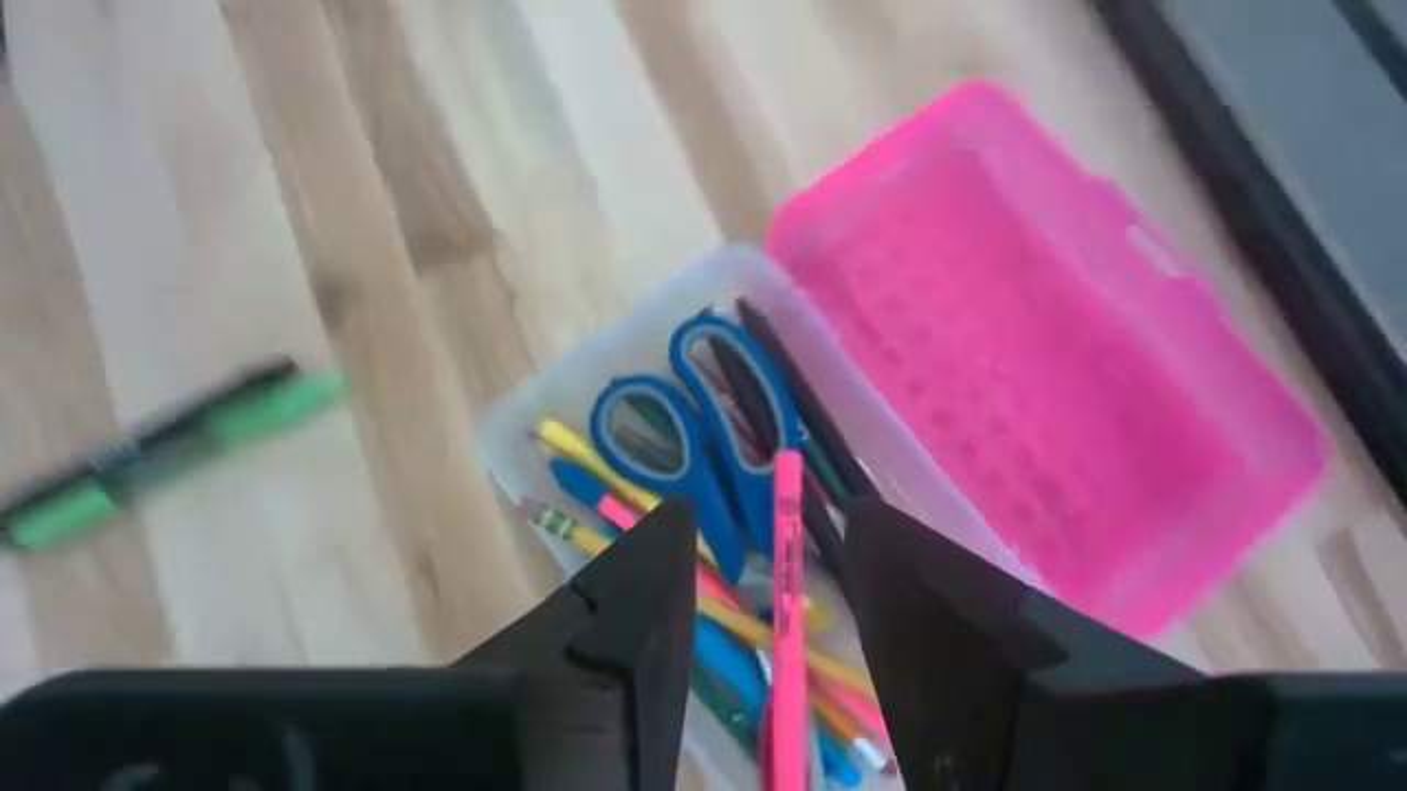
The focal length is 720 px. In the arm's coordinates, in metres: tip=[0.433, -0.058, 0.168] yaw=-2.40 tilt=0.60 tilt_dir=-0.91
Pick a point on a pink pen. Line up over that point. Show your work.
Pink pen: pixel (785, 627)
Spot straight below the gripper: (710, 553)
Error right in the image ≈ 0.027 m
Error up in the image ≈ -0.026 m
Image right, in the arm's axes = (cos(yaw), sin(yaw)) = (cos(-2.40), sin(-2.40)) = (-0.737, -0.675)
Image up, in the arm's axes = (-sin(yaw), cos(yaw)) = (0.675, -0.737)
Move = error right × image right + error up × image up = 0.027 × (-0.737, -0.675) + (-0.026) × (0.675, -0.737) = (-0.037, 0.001) m
Target = tip + move = (0.433, -0.058) + (-0.037, 0.001) = (0.396, -0.057) m
Distance to move = √((-0.037)² + 0.001²) = 0.037 m
Already lined up (within 0.02 m)? 0.037 ≥ 0.02, so no
